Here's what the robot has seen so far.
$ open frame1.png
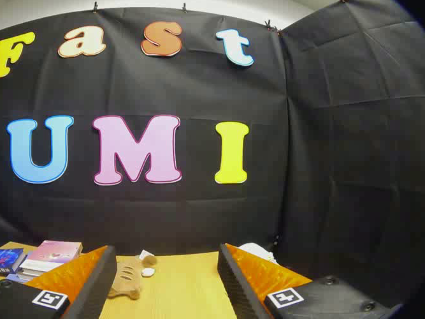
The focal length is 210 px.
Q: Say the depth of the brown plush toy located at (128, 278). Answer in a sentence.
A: The brown plush toy located at (128, 278) has a depth from the camera of 45.6 centimeters.
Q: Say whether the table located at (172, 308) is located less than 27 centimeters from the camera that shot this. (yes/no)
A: No.
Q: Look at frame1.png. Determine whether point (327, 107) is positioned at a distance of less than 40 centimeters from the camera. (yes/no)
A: No.
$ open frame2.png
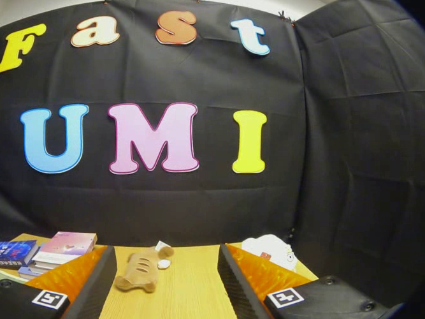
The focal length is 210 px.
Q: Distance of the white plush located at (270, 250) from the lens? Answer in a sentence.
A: From the viewpoint of this photo, the white plush located at (270, 250) is 52.3 centimeters away.
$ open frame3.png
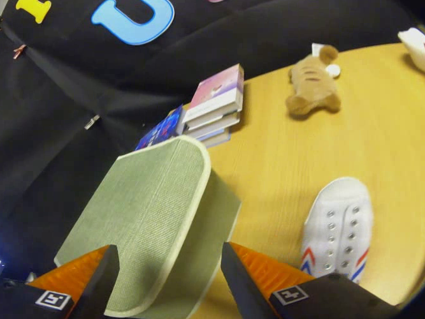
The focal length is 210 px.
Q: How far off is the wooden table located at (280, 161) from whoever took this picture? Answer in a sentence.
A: The z-distance from the camera to the wooden table located at (280, 161) is 38.1 centimeters.
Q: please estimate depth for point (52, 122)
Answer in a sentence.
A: Point (52, 122) is at a depth of 83.6 centimeters.
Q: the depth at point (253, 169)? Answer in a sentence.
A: The photo places point (253, 169) at a depth of 40.6 centimeters.
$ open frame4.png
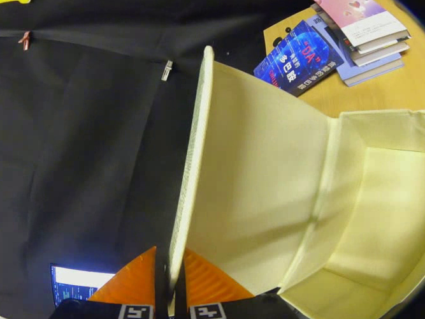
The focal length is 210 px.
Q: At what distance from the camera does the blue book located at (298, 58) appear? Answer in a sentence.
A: The distance from the camera to the blue book located at (298, 58) is 41.8 centimeters.
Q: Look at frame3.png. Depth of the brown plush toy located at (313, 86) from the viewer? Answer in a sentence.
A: Along the camera's viewing axis, the brown plush toy located at (313, 86) is 38.3 centimeters out.
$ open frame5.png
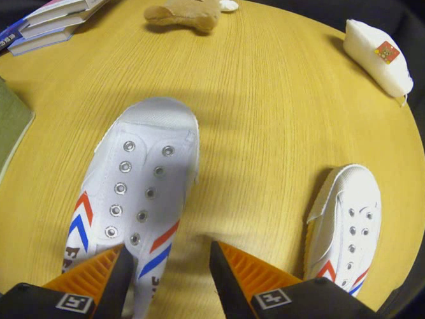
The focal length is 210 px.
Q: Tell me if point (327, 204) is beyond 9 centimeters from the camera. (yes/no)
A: Yes.
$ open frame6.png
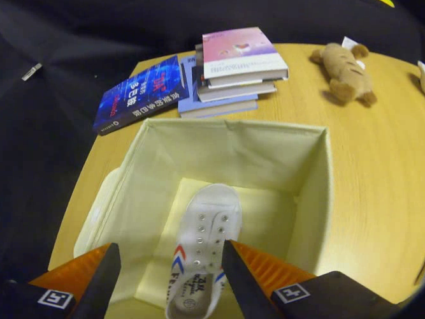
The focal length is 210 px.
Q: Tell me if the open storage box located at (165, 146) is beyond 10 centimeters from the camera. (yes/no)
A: Yes.
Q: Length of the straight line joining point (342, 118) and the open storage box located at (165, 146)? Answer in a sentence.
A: The estimated distance from the open storage box located at (165, 146) to point (342, 118) is 35.0 centimeters.
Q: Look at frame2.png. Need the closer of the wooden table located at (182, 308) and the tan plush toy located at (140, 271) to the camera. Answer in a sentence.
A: Comparing the wooden table located at (182, 308) with the tan plush toy located at (140, 271), the nearer to the camera is the wooden table.
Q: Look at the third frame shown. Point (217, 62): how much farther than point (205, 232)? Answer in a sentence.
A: From the camera, point (217, 62) is more distant than point (205, 232) by 44.4 centimeters.
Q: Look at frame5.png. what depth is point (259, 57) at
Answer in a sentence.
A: The camera sees point (259, 57) at a depth of 26.8 centimeters.
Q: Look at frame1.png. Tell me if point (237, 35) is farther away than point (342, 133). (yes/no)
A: Yes.
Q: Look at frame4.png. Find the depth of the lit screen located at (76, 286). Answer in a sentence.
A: The scene depth at the lit screen located at (76, 286) is 49.5 centimeters.
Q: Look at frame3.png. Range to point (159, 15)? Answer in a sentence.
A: Measured from the camera, point (159, 15) is 55.6 centimeters away.
